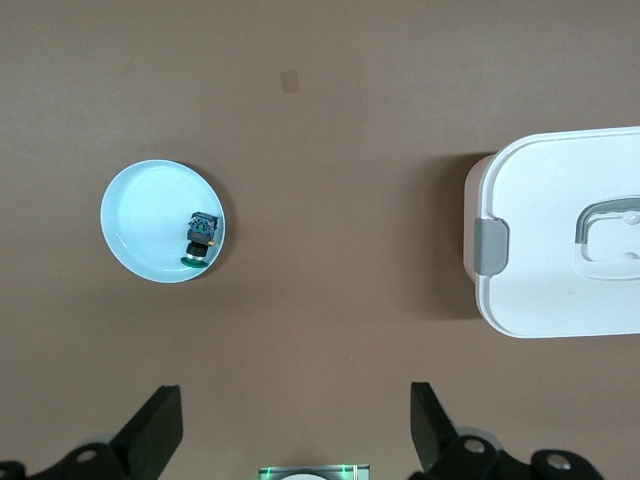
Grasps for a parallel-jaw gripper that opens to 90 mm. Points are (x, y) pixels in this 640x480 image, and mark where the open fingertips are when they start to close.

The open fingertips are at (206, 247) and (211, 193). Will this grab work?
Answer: No

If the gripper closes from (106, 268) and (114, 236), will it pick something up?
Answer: No

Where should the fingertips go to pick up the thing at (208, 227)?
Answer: [[180, 224], [235, 213]]

